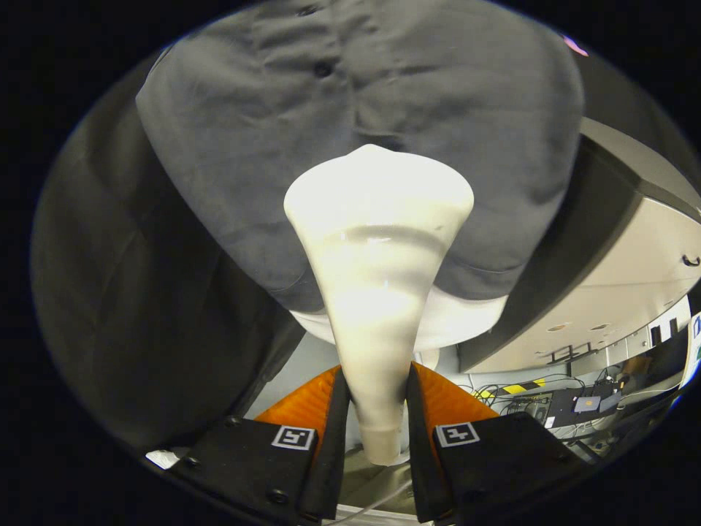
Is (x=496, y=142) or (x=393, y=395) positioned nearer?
(x=393, y=395)

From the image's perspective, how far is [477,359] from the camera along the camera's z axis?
589 mm

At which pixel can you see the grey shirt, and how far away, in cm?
(370, 94), 13.9 cm

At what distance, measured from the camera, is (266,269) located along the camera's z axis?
0.311 m

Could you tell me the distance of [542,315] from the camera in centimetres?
26.4

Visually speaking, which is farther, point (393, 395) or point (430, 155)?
point (430, 155)

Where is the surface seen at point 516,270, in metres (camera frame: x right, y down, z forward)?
(0.199, 0.009, 0.239)

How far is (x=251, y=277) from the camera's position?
32.7cm

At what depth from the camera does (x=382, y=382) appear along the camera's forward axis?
112 mm

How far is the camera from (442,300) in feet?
1.002

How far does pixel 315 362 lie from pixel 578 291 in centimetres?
135.0

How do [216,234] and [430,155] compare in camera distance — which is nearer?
[430,155]

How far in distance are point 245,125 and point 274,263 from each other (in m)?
0.196

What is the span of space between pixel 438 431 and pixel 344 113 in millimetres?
228

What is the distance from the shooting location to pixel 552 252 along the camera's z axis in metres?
0.218

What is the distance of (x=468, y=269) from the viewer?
249 millimetres

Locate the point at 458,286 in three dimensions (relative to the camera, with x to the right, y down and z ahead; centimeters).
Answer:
(13.4, 3.3, 27.4)

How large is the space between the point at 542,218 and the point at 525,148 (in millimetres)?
87
